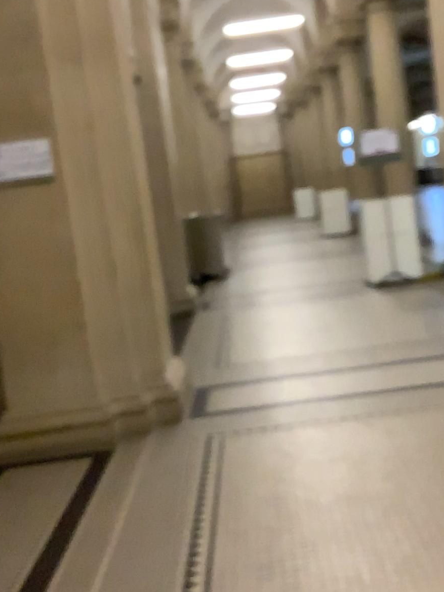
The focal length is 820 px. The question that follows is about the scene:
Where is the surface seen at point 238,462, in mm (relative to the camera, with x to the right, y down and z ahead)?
(83, 842, 4219)

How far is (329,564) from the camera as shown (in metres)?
2.99

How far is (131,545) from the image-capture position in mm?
3415

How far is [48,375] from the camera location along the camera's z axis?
4912mm

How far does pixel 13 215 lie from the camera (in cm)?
480

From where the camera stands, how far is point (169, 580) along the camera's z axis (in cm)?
307

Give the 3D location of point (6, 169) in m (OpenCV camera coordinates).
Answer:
(-1.24, -0.73, 4.76)

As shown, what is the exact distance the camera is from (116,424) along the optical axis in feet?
16.5

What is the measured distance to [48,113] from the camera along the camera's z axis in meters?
4.73

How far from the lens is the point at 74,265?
4.84 m

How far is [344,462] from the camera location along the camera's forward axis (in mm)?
3996

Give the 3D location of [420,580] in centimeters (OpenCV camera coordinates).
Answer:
(66, 95, 278)
